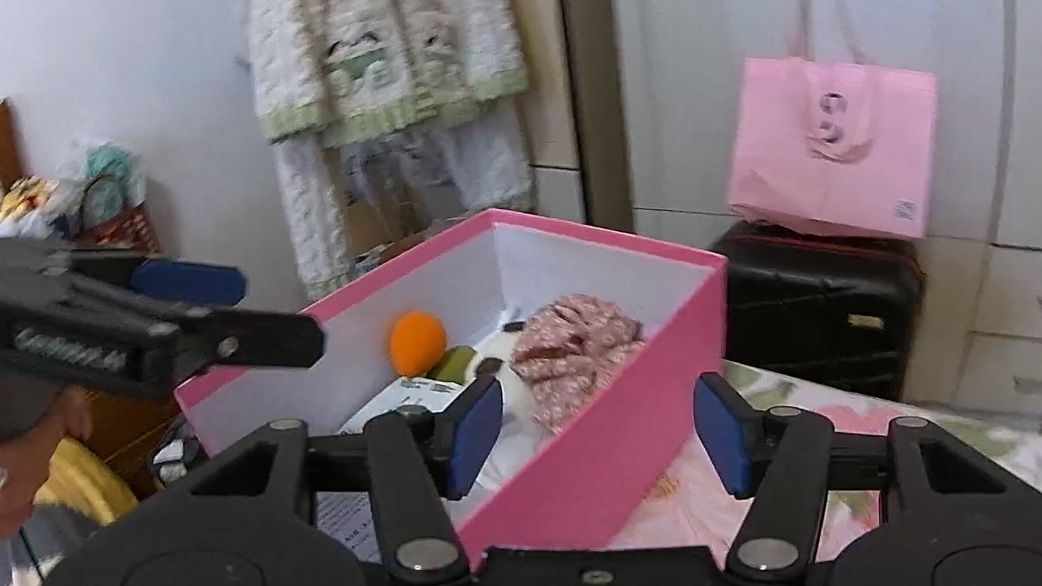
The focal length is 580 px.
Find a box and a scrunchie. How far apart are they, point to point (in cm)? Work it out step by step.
Box: pixel (626, 430), depth ≈ 27.9 cm
Scrunchie: pixel (580, 345), depth ≈ 33.5 cm
Difference across the image ≈ 4.3 cm
Depth difference = 33.5 − 27.9 = 5.6 cm
Straight-line distance = √(difference across the image² + depth difference²) = √(4.3² + 5.6²) = 7.1 cm
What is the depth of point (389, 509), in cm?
6.6
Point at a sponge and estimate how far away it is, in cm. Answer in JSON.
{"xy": [417, 341], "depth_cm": 37.6}
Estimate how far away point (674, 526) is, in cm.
29.9
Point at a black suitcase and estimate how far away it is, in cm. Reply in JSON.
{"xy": [819, 306], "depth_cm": 81.1}
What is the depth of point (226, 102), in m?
1.27
